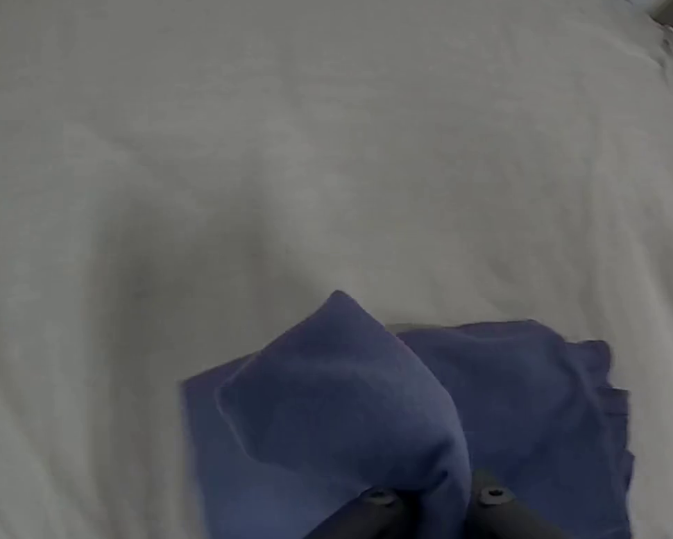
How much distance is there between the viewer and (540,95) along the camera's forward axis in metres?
0.397

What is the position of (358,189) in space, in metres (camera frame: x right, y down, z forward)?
(0.015, -0.059, 0.292)

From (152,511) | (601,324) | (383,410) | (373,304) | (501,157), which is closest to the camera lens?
(383,410)

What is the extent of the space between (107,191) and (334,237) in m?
0.172

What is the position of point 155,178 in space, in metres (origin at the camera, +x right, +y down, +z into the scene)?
(-0.134, -0.065, 0.268)

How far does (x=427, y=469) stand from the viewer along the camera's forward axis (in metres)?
0.094

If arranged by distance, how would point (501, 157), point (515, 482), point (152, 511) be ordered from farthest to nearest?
point (501, 157), point (152, 511), point (515, 482)

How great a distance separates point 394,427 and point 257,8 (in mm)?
439

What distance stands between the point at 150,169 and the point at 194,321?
4.77 inches

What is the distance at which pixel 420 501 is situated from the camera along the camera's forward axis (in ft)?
0.284

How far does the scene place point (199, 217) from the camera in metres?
0.262

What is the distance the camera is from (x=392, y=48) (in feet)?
1.233

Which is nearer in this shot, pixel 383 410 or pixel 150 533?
pixel 383 410

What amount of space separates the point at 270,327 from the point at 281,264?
0.042 meters

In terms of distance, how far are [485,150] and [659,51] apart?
77.1 cm

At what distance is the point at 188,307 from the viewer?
0.776 ft

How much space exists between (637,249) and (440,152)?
0.239 metres

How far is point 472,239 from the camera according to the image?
29.2 centimetres

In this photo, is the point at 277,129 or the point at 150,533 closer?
the point at 150,533

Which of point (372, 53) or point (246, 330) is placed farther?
point (372, 53)

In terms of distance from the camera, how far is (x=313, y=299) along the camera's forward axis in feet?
0.826

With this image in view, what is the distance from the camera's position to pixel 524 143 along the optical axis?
0.353 metres

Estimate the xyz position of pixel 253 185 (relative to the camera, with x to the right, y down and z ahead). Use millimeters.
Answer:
(-61, -59, 279)
